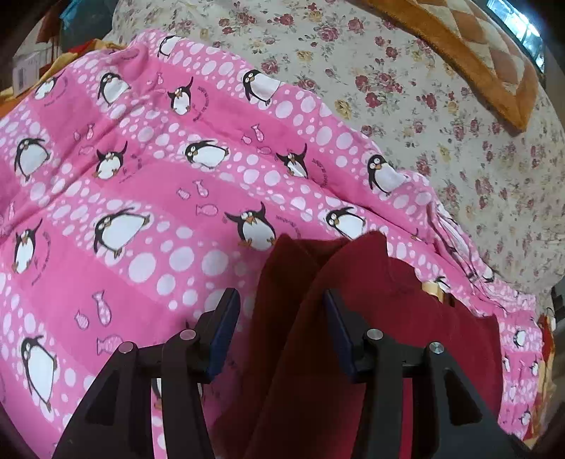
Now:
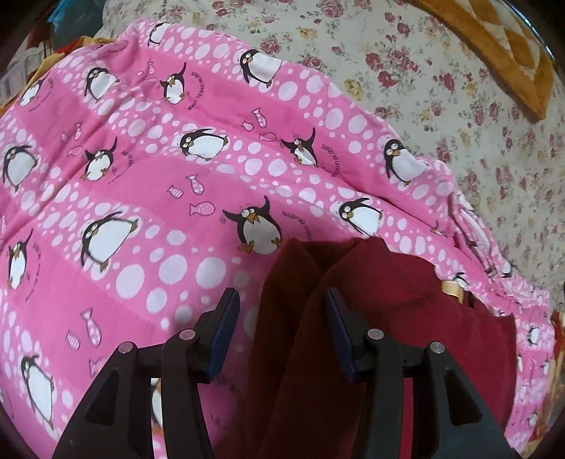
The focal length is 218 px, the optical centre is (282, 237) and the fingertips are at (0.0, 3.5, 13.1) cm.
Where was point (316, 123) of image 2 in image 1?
[308, 139]
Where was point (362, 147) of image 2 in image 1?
[348, 162]
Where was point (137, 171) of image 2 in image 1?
[146, 174]
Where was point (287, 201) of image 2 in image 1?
[281, 208]
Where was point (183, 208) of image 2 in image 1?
[190, 208]
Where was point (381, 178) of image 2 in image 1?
[364, 189]
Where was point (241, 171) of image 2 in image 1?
[240, 179]
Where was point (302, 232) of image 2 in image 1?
[293, 234]
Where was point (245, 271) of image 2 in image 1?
[245, 263]
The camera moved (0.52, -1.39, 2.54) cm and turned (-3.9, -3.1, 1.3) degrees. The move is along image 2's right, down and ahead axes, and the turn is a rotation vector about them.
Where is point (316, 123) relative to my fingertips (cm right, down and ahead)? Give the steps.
Same point in image 1: (308, 139)
Lens distortion: too large to triangulate
Estimated depth ≈ 21.0 cm
Right of the camera ≈ 3.7 cm
Down from the camera ≈ -12.2 cm
Offset = (right, down, depth) − fingertips = (3.7, -12.2, 21.0) − (0.0, 3.5, 13.1) = (3.7, -15.7, 7.9) cm
Is that point where the fingertips would close? no
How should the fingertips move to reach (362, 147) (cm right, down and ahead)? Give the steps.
Same point in image 1: (348, 162)
Lens distortion: too large to triangulate
Estimated depth ≈ 20.7 cm
Right of the camera ≈ 8.5 cm
Down from the camera ≈ -9.5 cm
Offset = (right, down, depth) − fingertips = (8.5, -9.5, 20.7) − (0.0, 3.5, 13.1) = (8.5, -13.0, 7.6) cm
Is that point where the fingertips would close? no
